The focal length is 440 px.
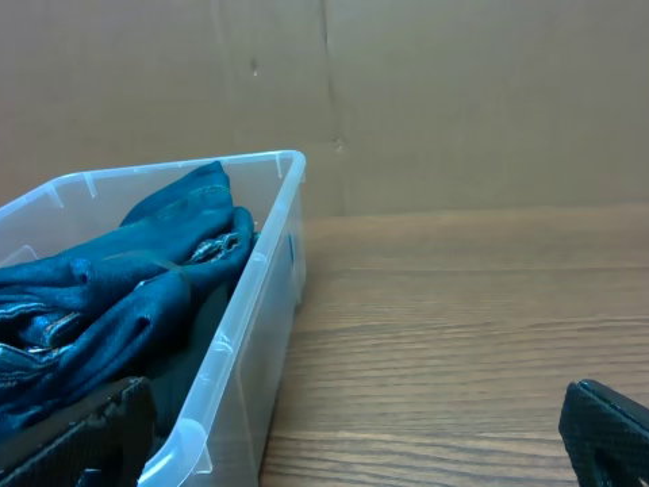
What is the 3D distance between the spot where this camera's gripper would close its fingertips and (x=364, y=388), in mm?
259

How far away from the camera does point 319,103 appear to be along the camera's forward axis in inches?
23.14

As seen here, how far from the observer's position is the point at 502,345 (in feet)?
1.170

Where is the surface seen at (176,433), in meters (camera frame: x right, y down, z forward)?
(-0.050, 0.065, 0.154)

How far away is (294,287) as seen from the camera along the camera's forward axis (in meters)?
0.430

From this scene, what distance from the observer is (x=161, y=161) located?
0.663 meters

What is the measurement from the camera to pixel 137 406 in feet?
0.302

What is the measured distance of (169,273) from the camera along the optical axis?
0.906 feet

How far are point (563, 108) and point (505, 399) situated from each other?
1.326ft

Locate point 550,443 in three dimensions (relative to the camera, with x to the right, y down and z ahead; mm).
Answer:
(146, 129, 271)

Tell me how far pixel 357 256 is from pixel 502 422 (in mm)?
273

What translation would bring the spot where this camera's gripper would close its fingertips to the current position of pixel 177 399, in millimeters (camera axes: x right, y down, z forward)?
(-76, 40, 119)

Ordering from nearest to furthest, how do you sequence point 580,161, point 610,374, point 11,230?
point 610,374, point 11,230, point 580,161

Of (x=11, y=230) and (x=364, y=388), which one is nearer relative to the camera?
(x=364, y=388)

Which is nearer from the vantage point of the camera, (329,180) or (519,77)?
(519,77)

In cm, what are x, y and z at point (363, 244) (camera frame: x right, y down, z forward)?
(5.0, 0.1, 55.7)

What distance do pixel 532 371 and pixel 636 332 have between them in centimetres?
10.3

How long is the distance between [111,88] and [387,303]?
49.1cm

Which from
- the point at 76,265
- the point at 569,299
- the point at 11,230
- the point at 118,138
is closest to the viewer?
the point at 76,265

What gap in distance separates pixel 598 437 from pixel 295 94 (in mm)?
569

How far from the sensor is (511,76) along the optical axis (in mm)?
531

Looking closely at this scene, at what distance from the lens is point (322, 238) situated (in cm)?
58.5

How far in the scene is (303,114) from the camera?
59.8cm

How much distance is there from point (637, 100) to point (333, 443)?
0.542 meters

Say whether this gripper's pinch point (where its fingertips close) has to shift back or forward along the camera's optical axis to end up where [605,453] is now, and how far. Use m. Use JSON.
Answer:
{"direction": "back", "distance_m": 0.018}

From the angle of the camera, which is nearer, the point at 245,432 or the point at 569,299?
the point at 245,432

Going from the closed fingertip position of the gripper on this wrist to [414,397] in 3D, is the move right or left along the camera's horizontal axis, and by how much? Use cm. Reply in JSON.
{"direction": "right", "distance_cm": 6.1}
